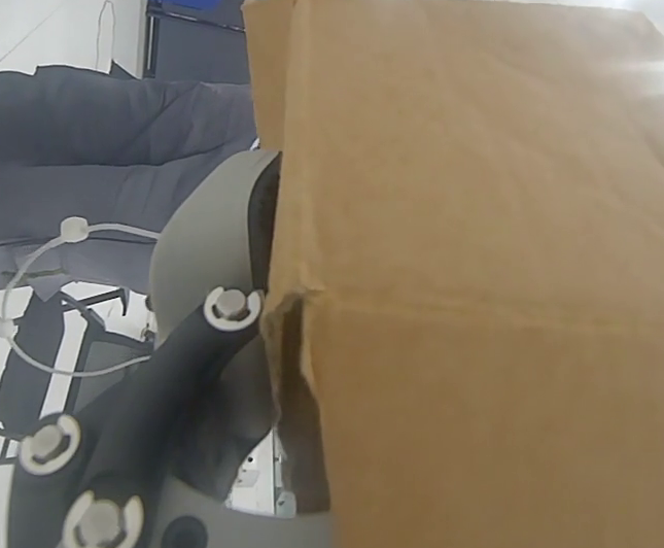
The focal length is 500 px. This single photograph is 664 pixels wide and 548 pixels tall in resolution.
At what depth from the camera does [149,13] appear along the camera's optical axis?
4261mm

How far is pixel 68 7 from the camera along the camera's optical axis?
7.701ft

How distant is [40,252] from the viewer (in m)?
0.716

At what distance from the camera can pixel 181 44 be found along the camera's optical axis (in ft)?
14.247

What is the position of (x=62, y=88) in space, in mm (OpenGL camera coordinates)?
(-506, 343, -847)

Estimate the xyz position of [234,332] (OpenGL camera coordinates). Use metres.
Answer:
(-0.016, -0.010, -0.084)

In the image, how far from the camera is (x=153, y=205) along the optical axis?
0.766 meters

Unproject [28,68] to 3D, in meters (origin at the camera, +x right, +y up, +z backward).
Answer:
(-1.329, 0.885, -1.942)

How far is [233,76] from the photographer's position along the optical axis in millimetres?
4381

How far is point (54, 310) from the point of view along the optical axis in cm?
163.6

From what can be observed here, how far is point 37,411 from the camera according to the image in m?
1.534

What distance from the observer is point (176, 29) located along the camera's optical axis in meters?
4.372

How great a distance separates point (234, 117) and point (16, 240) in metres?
0.414
